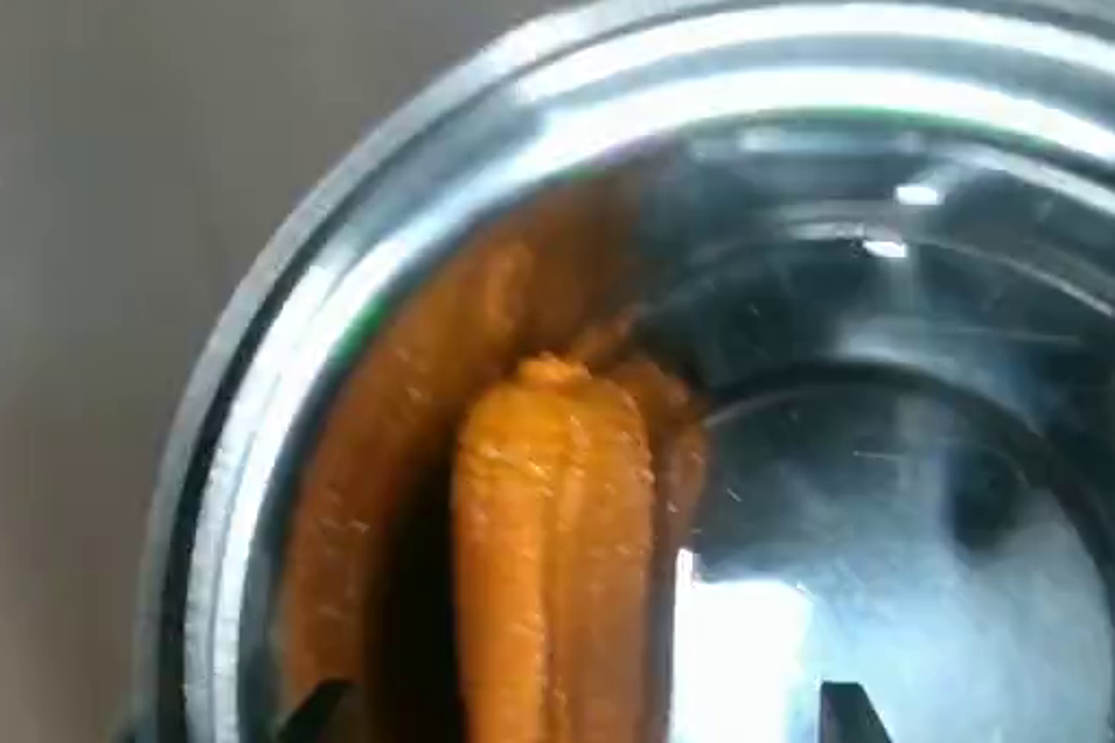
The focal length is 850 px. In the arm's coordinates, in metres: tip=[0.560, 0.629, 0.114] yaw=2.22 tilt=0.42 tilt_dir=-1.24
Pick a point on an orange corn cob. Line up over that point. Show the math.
Orange corn cob: pixel (552, 593)
Spot straight below the gripper: (728, 602)
Gap right in the image ≈ -0.025 m
Gap up in the image ≈ 0.012 m
Image right, in the arm's axes = (cos(yaw), sin(yaw)) = (cos(2.22), sin(2.22)) = (-0.605, 0.797)
Image up, in the arm's axes = (-sin(yaw), cos(yaw)) = (-0.797, -0.605)
Move = gap right · image right + gap up · image up = -0.025 · (-0.605, 0.797) + 0.012 · (-0.797, -0.605) = (0.006, -0.027) m
Target = tip + move = (0.560, 0.629) + (0.006, -0.027) = (0.566, 0.602) m
Length of the move = √(0.006² + (-0.027)²) = 0.028 m
Lined up before the move (within 0.02 m)? 0.028 ≥ 0.02, so no
